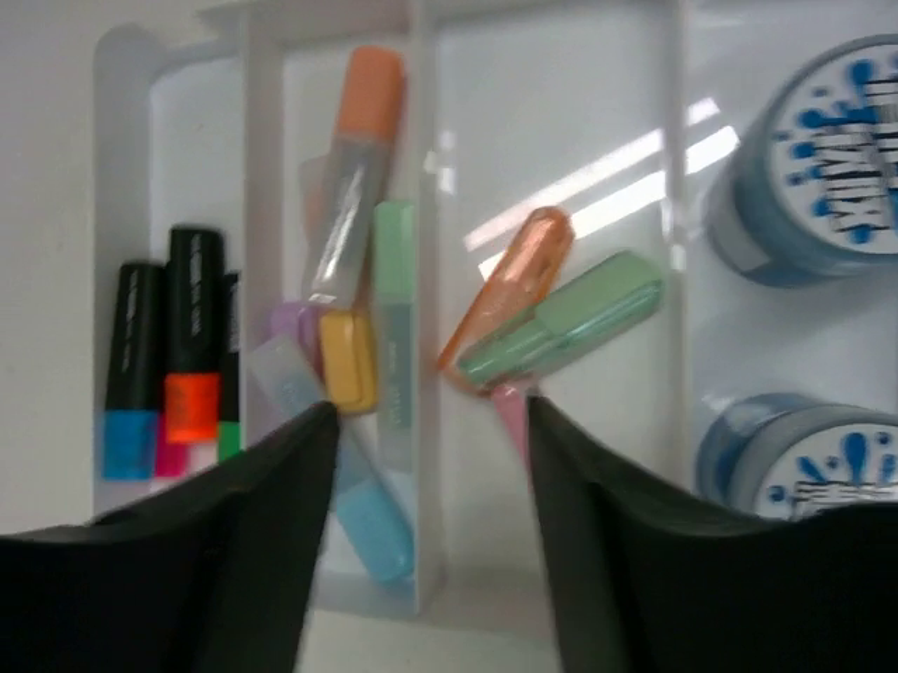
What's the spacing between the jaw tips and the orange cap near column 375, row 73? No need to be exact.
=> about 7 inches
Lateral offset, tool tip to the blue pen near column 372, row 519? No need to be exact.
=> left 1 inch
